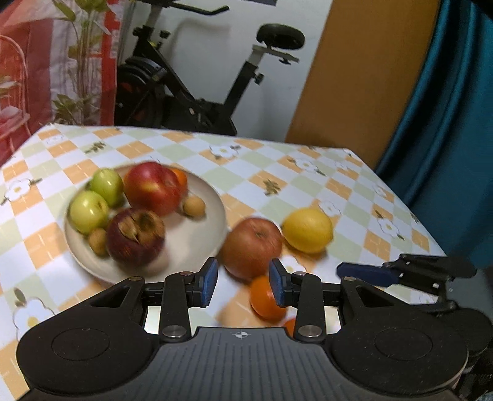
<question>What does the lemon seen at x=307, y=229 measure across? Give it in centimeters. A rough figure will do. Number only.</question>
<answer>6</answer>
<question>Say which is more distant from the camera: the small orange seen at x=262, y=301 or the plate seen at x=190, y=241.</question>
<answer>plate</answer>
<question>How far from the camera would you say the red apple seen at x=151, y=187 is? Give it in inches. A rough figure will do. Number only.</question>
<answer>9</answer>
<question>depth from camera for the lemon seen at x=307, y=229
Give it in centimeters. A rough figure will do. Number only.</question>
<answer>26</answer>
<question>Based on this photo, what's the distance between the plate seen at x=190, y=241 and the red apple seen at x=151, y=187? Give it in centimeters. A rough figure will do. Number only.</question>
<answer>7</answer>
